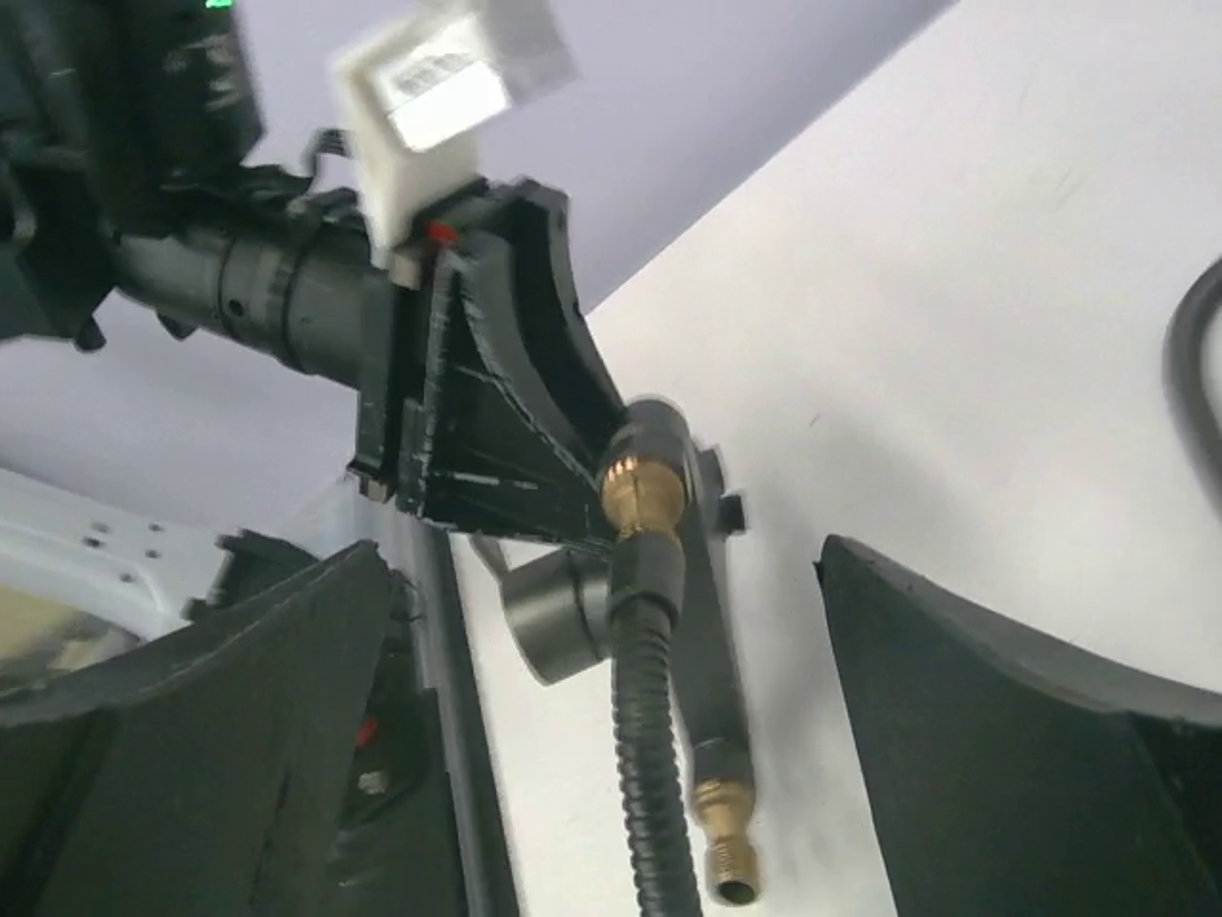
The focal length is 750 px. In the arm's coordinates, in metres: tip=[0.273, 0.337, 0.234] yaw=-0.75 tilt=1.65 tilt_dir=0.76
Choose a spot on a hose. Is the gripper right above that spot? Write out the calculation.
Hose: pixel (1194, 411)
Going straight down, the gripper lands at: (945, 854)
Offset right in the image ≈ 0.153 m
Offset up in the image ≈ 0.144 m
Image right, in the arm's axes = (cos(yaw), sin(yaw)) = (cos(-0.75), sin(-0.75)) = (0.732, -0.682)
Image up, in the arm's axes = (-sin(yaw), cos(yaw)) = (0.682, 0.732)
Move = offset right · image right + offset up · image up = 0.153 · (0.732, -0.682) + 0.144 · (0.682, 0.732) = (0.210, 0.001) m
Goal = tip + move = (0.273, 0.337) + (0.210, 0.001) = (0.483, 0.338) m
Distance to move = √(0.210² + 0.001²) = 0.210 m
Lined up (within 0.02 m)? 0.210 ≥ 0.02, so no
